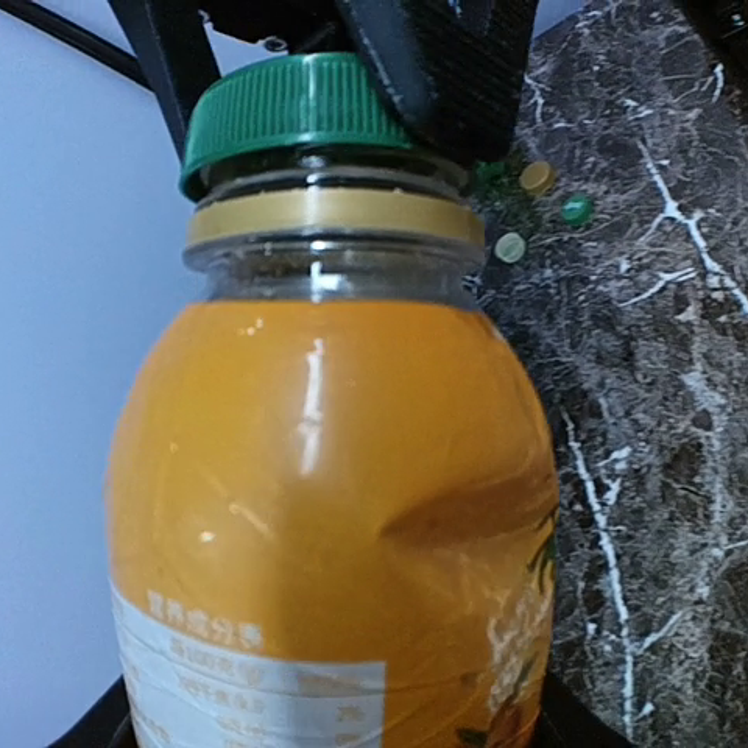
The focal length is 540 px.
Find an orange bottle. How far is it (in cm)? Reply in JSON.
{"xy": [332, 479], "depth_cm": 4.6}
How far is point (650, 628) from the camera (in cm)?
27.0
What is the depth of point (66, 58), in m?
0.754
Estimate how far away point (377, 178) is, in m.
0.060
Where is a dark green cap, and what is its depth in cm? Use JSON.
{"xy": [295, 100], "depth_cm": 5.7}
